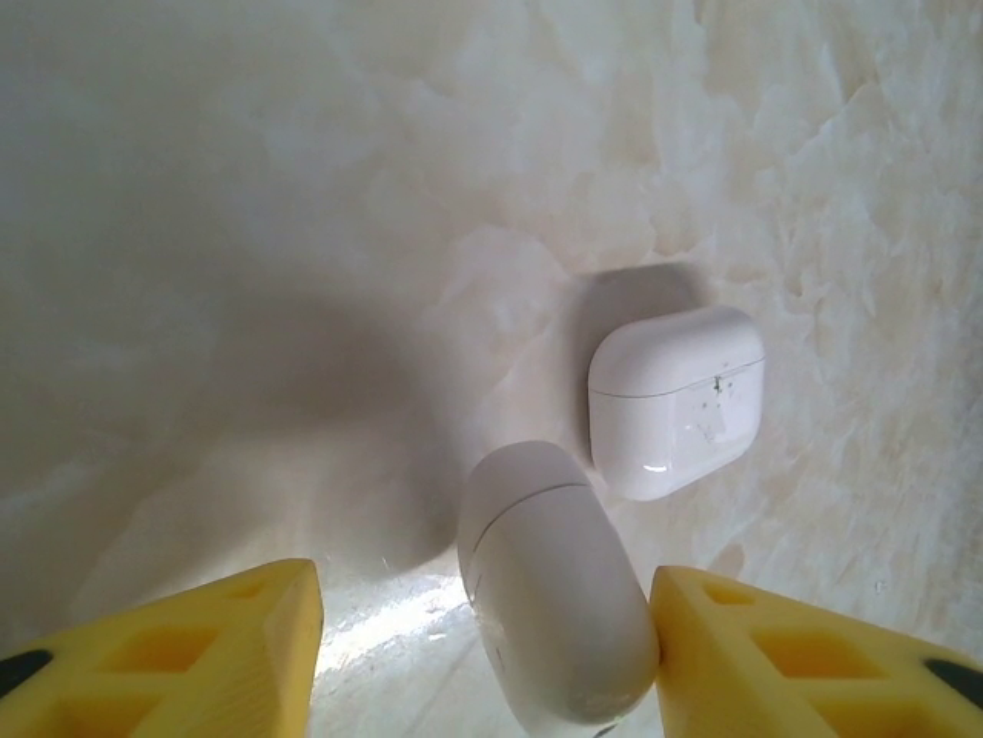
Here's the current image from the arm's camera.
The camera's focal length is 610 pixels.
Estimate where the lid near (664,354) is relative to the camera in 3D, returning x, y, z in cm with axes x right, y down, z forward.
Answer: (4.2, -0.4, 13.8)
